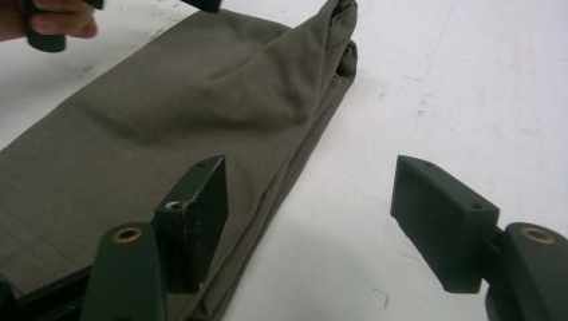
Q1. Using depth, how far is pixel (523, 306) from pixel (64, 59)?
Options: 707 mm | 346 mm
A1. 346 mm

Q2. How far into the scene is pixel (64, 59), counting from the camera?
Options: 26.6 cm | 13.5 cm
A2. 26.6 cm

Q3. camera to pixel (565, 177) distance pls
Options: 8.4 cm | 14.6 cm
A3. 14.6 cm

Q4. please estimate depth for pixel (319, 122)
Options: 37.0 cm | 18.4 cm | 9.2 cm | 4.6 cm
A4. 18.4 cm

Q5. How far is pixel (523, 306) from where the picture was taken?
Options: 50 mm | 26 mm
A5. 50 mm

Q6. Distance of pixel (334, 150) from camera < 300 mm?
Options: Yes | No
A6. Yes

